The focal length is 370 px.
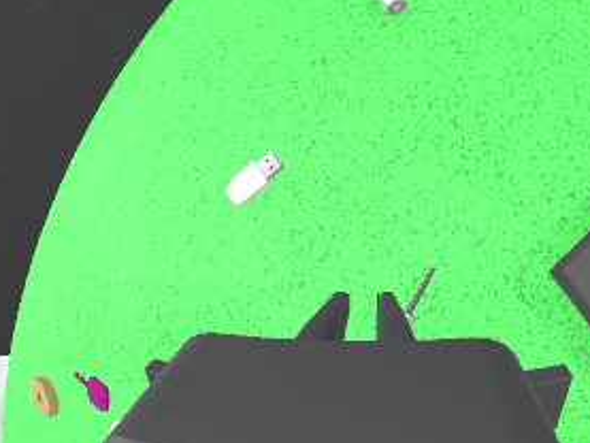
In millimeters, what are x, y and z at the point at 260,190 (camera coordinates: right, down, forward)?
(-20, -18, 213)

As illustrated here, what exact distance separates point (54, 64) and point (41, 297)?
0.992 feet

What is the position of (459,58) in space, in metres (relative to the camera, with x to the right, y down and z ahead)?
(0.094, -0.096, 0.185)

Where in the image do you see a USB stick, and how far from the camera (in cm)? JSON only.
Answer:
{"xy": [254, 179], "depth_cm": 21.1}

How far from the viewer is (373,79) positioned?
202 mm

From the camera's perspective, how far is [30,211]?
476 mm

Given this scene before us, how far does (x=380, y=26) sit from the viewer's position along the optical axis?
20.6cm

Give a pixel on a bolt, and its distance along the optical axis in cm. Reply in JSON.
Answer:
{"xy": [418, 294], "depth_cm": 17.1}

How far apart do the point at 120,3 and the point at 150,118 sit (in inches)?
12.10

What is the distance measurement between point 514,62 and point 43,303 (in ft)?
1.37

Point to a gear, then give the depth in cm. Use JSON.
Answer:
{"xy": [47, 392], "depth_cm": 26.1}

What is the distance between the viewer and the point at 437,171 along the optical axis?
18.1cm

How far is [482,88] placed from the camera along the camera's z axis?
177 mm

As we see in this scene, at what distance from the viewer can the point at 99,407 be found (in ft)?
0.80

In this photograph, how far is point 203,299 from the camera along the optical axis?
221mm

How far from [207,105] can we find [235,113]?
26 millimetres

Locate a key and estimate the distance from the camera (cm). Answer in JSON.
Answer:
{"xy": [96, 392], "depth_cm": 24.5}

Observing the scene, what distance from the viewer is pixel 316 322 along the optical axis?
0.10 meters
